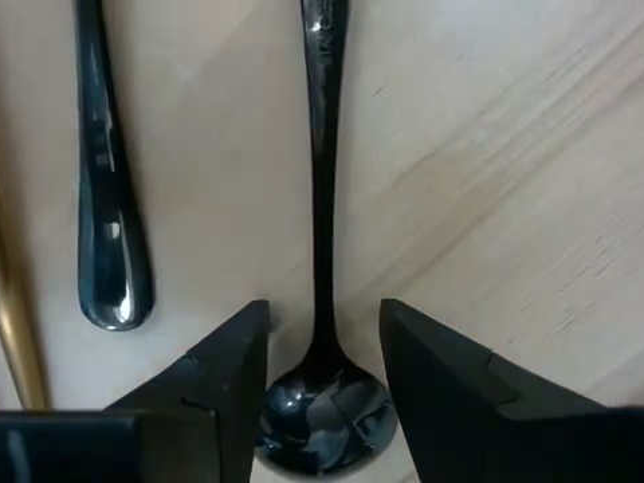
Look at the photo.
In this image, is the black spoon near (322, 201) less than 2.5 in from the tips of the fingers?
yes

